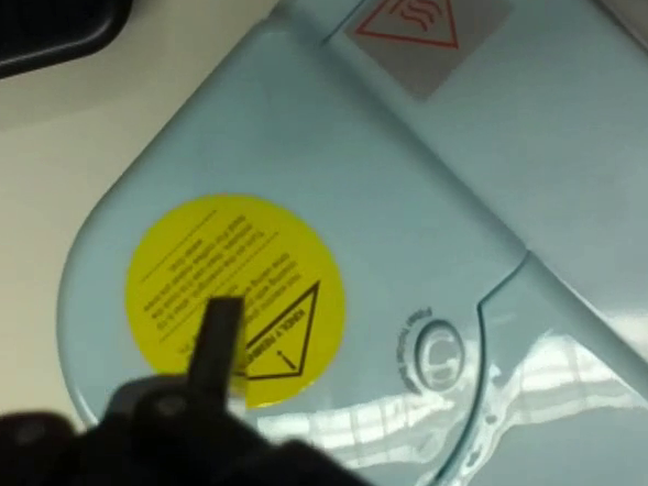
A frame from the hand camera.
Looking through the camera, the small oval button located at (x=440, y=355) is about 22.9 centimeters away.
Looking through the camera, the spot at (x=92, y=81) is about 42.9 centimeters away.
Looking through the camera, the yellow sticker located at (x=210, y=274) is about 23.1 centimeters away.
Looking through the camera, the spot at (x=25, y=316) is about 46.6 centimeters away.
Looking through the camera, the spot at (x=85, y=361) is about 24.3 centimeters away.
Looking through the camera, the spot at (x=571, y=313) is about 22.5 centimeters away.
